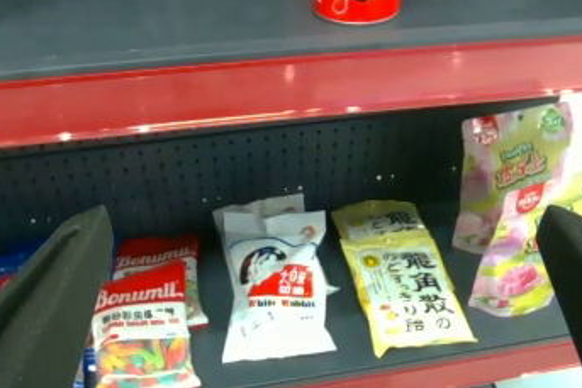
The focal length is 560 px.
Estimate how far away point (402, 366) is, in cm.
70.6
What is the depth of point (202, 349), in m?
0.717
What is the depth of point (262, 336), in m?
0.711
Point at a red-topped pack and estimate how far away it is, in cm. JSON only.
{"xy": [146, 253], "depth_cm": 82.1}
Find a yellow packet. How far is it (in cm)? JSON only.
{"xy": [409, 304], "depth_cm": 75.9}
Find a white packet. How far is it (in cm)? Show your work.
Position in the image: (270, 244)
Edges: (233, 287), (328, 287)
Apparent size = 328 - 233 = 95 px
Physical size ≈ 12.9 cm
Depth = focal length · physical size / apparent size = 560 · 12.9 / 95 = 76.0 cm
